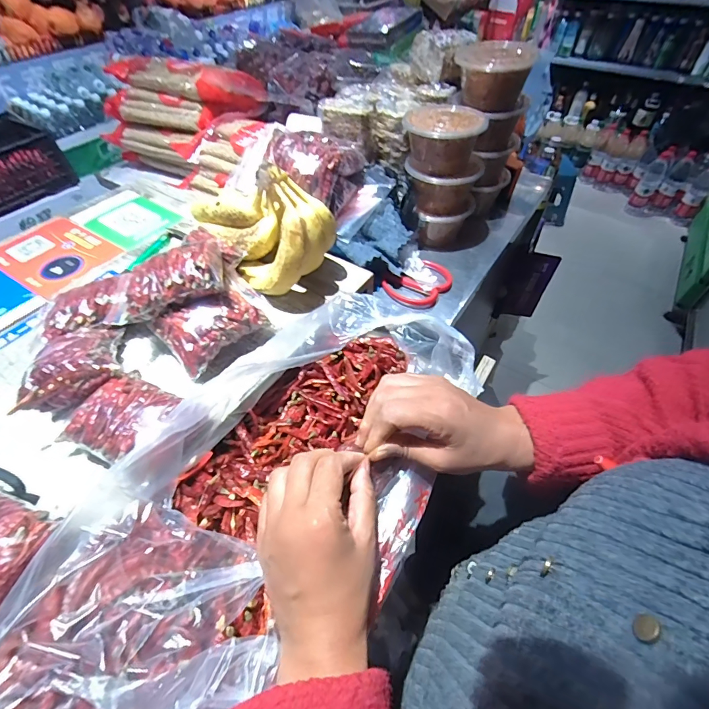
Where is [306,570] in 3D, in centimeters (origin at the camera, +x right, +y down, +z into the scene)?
(-3.0, 13.8, 24.5)

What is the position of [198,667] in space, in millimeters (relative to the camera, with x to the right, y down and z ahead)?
(-94, 189, 232)

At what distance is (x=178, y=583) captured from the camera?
0.860ft

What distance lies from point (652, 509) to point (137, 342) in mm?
469

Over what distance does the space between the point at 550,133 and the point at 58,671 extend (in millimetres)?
2654

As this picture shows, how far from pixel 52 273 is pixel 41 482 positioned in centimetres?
30.3

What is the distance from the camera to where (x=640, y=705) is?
6.01 inches

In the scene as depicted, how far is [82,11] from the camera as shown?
149.1 centimetres

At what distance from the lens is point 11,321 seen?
1.464ft

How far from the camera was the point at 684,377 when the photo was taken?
0.333 meters

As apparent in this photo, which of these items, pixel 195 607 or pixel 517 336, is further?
pixel 517 336

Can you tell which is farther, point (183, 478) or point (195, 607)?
point (183, 478)

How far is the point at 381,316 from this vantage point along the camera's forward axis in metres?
0.344

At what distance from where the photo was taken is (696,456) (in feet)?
0.799

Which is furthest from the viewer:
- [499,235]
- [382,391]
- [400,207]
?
[499,235]

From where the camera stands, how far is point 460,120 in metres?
0.514

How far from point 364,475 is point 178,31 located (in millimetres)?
2068

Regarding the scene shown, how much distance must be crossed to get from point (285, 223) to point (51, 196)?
144.4cm

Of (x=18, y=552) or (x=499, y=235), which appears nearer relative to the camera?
(x=18, y=552)

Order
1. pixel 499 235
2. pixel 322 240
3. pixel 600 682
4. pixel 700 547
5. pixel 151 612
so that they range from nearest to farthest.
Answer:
pixel 600 682 → pixel 700 547 → pixel 151 612 → pixel 322 240 → pixel 499 235

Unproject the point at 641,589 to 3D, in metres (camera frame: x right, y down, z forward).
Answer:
(0.142, 0.116, 0.190)

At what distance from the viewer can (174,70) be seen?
71.5 cm

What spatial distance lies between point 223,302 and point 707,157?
7.705 feet
